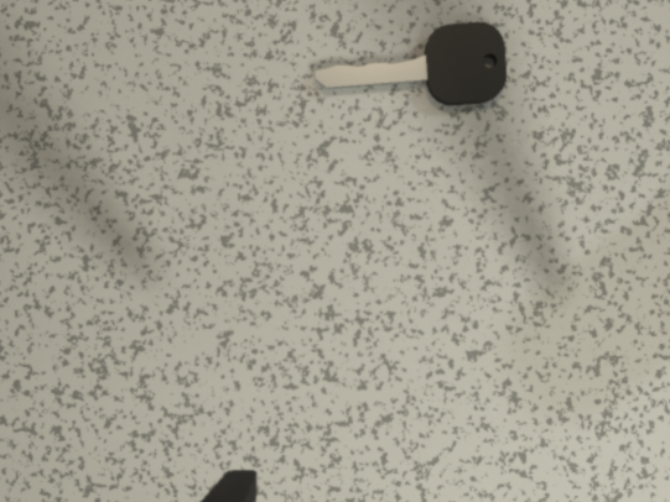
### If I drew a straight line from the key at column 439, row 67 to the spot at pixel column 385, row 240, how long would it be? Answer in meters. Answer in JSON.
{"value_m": 0.052}

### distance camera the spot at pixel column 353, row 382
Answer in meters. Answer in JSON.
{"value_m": 0.158}

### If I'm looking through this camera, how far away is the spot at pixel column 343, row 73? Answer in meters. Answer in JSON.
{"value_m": 0.154}

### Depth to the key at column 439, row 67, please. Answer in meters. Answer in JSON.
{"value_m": 0.153}

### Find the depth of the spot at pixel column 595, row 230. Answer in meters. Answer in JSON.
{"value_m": 0.157}

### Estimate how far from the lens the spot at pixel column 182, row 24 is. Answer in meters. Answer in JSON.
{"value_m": 0.157}

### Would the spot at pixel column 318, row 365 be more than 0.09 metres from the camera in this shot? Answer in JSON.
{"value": true}

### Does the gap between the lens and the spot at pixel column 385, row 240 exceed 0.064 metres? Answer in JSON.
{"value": true}

